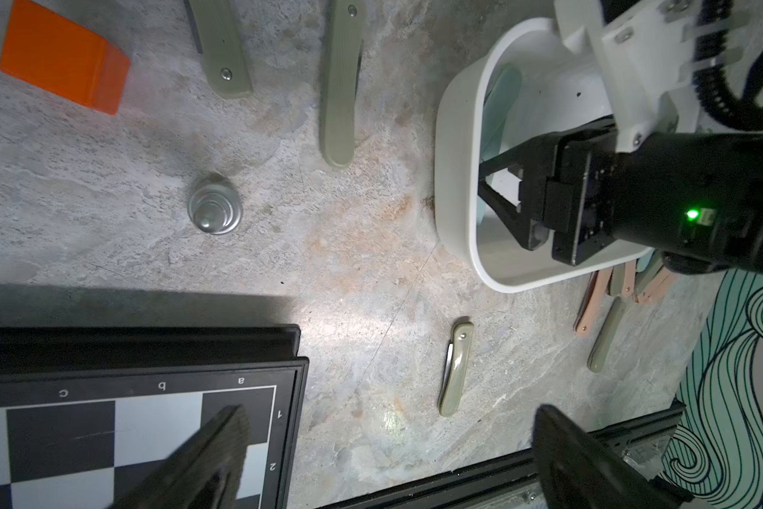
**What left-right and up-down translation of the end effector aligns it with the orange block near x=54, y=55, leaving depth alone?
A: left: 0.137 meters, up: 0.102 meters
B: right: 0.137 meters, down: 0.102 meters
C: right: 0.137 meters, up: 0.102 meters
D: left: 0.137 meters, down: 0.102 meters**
A

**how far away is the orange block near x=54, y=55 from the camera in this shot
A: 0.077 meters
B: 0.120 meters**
B

